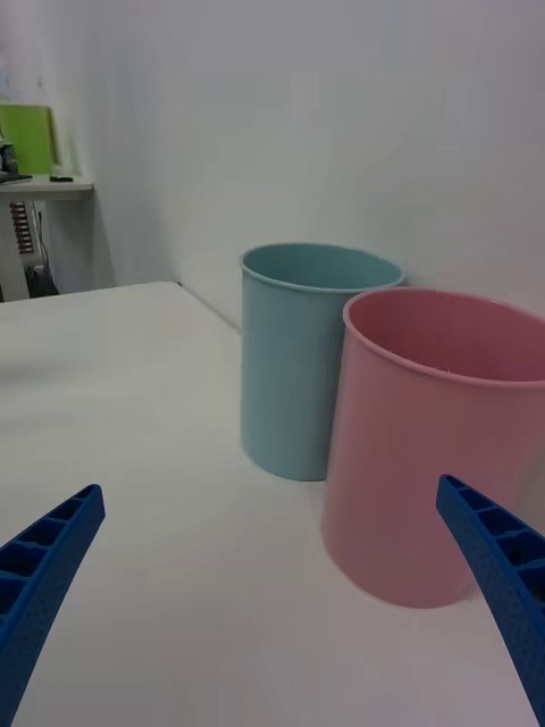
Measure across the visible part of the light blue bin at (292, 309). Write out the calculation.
Physical size: about 25.9 cm
Edge pixels: (248, 455), (330, 245)
Size in the image = sqrt((330 - 248)^2 + (455 - 245)^2) = 225 px
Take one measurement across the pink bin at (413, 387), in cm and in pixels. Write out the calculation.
Physical size: about 26.6 cm
Edge pixels: (420, 607), (452, 293)
Size in the image = sqrt((452 - 420)^2 + (607 - 293)^2) = 316 px
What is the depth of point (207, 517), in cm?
43.8
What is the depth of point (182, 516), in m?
0.44
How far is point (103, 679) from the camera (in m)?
0.30
